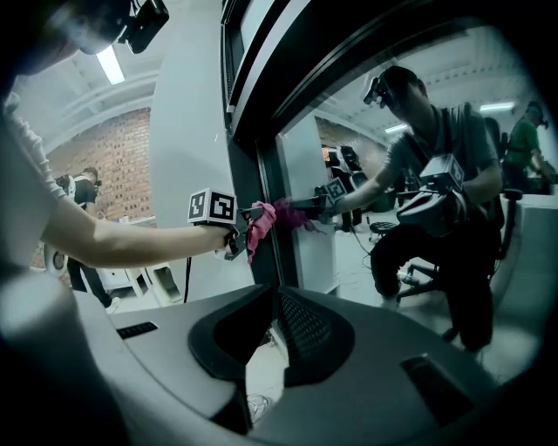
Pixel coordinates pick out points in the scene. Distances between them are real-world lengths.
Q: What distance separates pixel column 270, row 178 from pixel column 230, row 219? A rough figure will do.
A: Roughly 27 cm.
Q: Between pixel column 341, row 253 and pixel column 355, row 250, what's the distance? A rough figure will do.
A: Roughly 16 cm.
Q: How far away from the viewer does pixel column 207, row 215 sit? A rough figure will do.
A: Roughly 22 cm.
